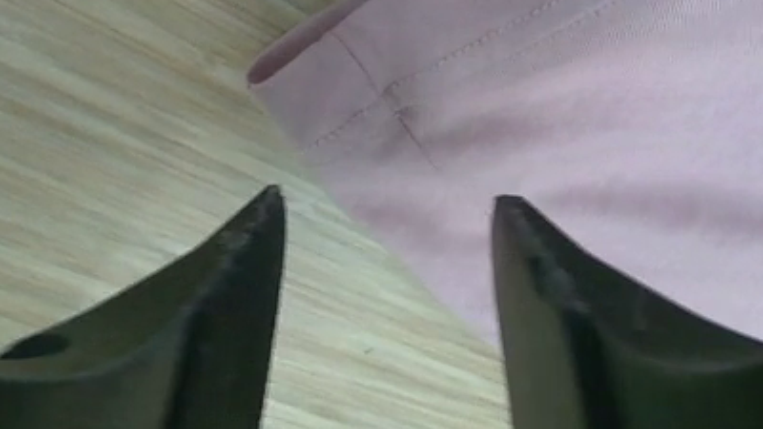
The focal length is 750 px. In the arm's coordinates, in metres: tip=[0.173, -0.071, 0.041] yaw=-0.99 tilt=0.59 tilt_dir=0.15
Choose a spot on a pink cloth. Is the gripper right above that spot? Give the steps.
Pink cloth: pixel (737, 63)
Spot straight below the gripper: (359, 155)
Gap right in the image ≈ 0.102 m
Gap up in the image ≈ 0.015 m
Image right, in the arm's axes = (cos(yaw), sin(yaw)) = (cos(-0.99), sin(-0.99)) = (0.549, -0.836)
Image up, in the arm's axes = (-sin(yaw), cos(yaw)) = (0.836, 0.549)
Move = gap right × image right + gap up × image up = 0.102 × (0.549, -0.836) + 0.015 × (0.836, 0.549) = (0.069, -0.077) m
New position = tip + move = (0.173, -0.071) + (0.069, -0.077) = (0.242, -0.148) m
Distance to move = √(0.069² + (-0.077)²) = 0.103 m
Lined up (within 0.02 m)? 0.103 ≥ 0.02, so no
